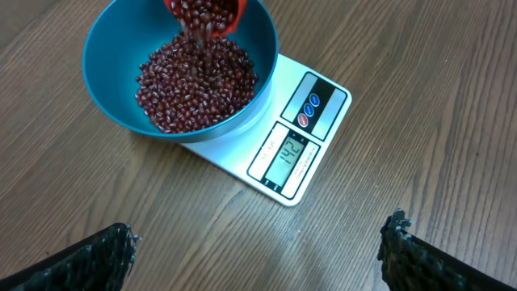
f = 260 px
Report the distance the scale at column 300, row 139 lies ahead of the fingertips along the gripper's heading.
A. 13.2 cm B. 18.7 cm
B. 18.7 cm
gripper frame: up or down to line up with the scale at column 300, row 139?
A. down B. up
A. down
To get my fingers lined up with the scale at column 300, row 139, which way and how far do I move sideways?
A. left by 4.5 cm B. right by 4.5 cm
B. right by 4.5 cm
